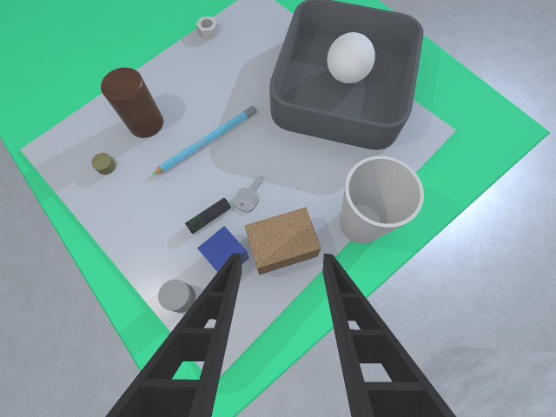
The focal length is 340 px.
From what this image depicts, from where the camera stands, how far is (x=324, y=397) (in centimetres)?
102.5

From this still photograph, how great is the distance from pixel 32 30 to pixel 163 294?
43.8 centimetres

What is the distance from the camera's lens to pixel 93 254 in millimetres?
362

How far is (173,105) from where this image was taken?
16.80 inches

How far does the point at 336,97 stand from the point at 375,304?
2.850 ft

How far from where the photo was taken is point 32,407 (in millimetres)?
1019

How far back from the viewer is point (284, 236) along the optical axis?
1.072ft

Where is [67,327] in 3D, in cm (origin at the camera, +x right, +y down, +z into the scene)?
(-68.5, 38.6, 110.1)

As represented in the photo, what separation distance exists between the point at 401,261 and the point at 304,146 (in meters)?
0.171

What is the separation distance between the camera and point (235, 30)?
471 millimetres

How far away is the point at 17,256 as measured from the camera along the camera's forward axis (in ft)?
3.889

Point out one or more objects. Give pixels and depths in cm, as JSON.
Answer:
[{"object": "key", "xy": [248, 196], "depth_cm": 37.8}, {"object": "cube", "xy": [221, 248], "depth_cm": 32.5}, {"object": "cylinder", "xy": [176, 295], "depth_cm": 31.6}, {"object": "pencil", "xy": [205, 140], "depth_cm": 39.7}, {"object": "cup", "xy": [379, 198], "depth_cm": 35.0}, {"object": "battery", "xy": [208, 215], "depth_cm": 35.9}]

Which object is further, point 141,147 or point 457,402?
point 457,402

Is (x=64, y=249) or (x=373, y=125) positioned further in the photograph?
(x=64, y=249)

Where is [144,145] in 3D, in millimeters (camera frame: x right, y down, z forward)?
(-160, -76, 406)

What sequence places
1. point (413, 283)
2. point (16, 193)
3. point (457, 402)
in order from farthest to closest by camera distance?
point (16, 193) > point (413, 283) > point (457, 402)

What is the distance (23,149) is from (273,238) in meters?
0.326

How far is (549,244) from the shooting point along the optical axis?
1.190 metres
